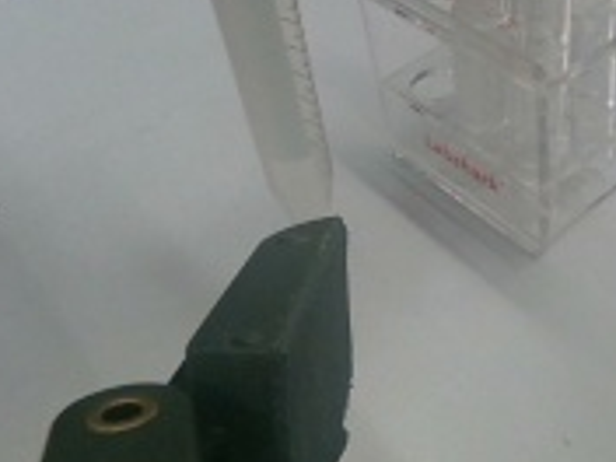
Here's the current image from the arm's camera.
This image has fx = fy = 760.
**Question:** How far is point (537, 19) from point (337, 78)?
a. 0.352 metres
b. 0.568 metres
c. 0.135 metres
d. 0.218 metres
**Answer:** c.

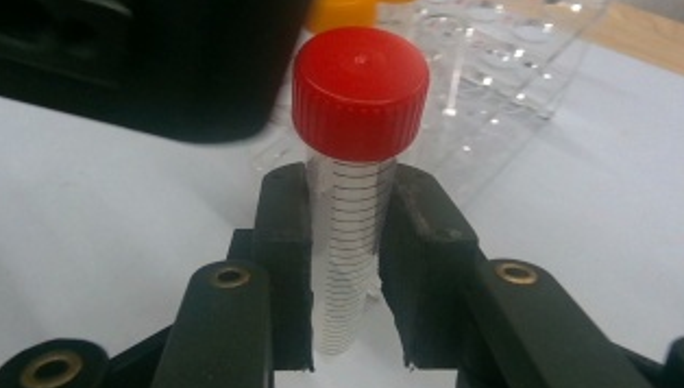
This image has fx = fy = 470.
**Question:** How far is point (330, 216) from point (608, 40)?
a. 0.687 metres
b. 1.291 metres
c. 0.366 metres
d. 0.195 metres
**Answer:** c.

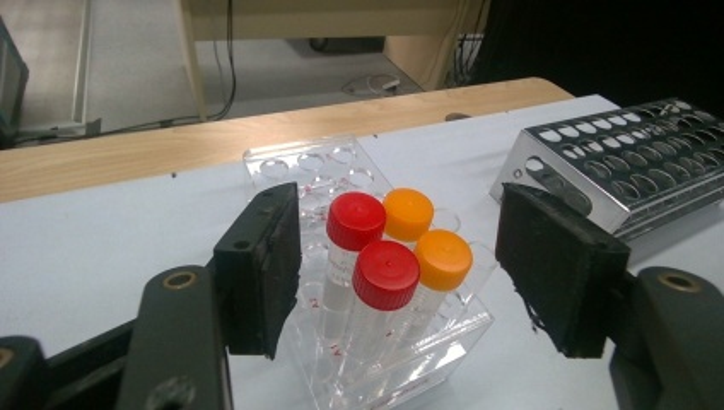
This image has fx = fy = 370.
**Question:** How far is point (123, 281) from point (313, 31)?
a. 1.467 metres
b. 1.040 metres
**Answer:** a.

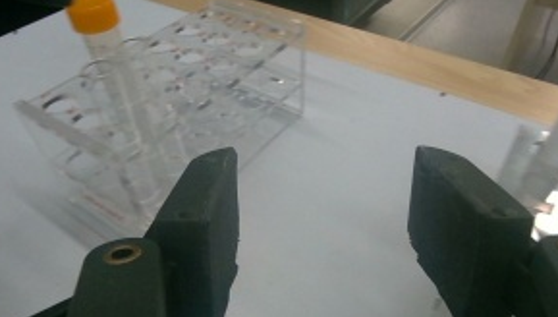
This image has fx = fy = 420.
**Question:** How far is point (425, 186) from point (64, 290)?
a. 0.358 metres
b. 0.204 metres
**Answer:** b.

